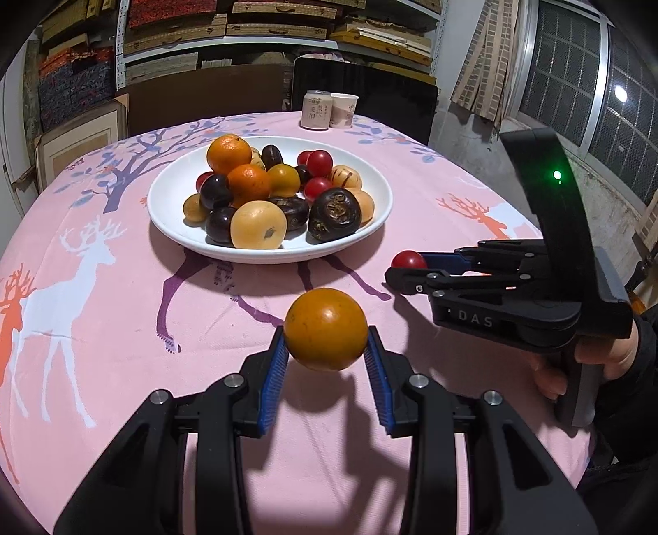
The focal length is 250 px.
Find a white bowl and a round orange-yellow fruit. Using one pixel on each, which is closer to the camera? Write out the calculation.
White bowl: at (172, 192), depth ~ 22.6 cm
Round orange-yellow fruit: at (324, 328), depth ~ 9.8 cm
Depths: 9.8 < 22.6
Closer to the camera: round orange-yellow fruit
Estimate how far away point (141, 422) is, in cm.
5.0
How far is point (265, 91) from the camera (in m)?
1.044
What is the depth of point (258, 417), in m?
0.063
